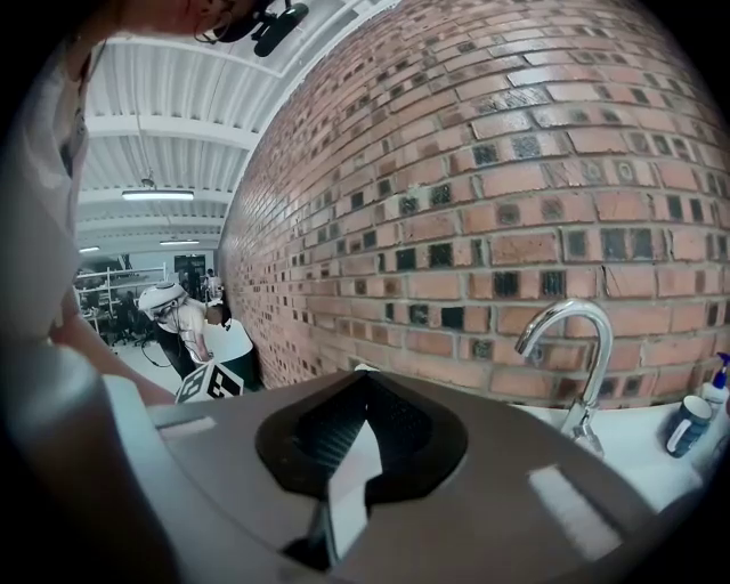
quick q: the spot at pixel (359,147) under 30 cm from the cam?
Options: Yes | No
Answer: No
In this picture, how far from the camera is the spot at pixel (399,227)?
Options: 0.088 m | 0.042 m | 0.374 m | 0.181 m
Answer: 0.374 m
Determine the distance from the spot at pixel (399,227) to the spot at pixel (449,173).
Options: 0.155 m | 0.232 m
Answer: 0.155 m
